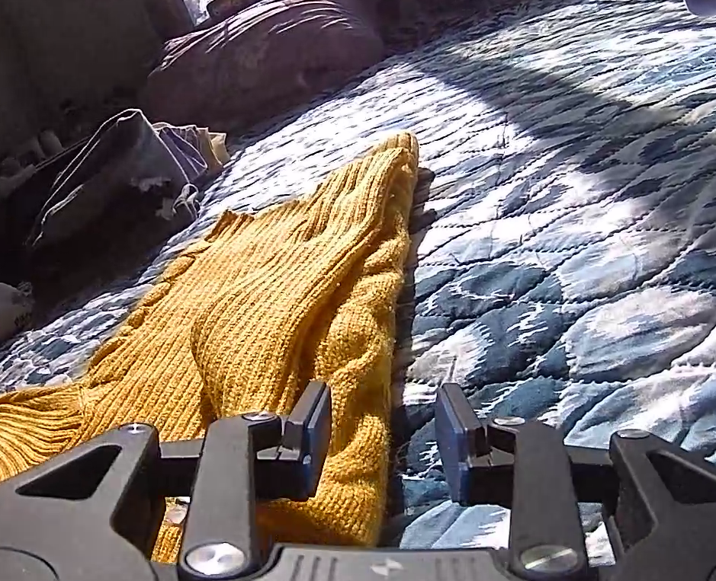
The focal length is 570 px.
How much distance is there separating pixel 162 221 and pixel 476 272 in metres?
0.504

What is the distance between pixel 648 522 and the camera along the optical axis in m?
0.062

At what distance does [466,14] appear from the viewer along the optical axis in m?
1.524

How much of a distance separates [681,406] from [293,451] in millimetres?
122

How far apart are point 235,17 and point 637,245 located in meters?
1.486

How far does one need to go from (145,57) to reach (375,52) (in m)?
1.112

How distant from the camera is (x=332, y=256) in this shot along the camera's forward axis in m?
0.291

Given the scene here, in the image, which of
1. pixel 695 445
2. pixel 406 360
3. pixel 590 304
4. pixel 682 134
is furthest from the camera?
pixel 682 134

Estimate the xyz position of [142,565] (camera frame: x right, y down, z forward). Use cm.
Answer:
(-2.4, 3.1, 5.4)

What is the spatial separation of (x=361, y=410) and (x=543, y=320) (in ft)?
0.259

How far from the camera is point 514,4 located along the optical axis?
4.552 feet

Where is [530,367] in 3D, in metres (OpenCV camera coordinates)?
(0.064, 0.029, 0.204)

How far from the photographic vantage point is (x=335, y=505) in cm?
16.2

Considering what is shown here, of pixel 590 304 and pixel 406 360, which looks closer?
pixel 590 304

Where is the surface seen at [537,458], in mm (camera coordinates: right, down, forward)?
(28, 26, 83)

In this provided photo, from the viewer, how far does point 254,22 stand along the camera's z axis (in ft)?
4.395

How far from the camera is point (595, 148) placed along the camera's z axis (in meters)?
0.331

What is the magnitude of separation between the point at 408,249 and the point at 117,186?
1.625 feet

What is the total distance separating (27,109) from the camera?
77.44 inches

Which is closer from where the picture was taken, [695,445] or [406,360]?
[695,445]

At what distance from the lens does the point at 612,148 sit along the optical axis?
319 mm

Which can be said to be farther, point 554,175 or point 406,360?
point 554,175

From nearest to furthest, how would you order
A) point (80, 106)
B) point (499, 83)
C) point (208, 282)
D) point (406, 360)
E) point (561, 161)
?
1. point (406, 360)
2. point (561, 161)
3. point (208, 282)
4. point (499, 83)
5. point (80, 106)
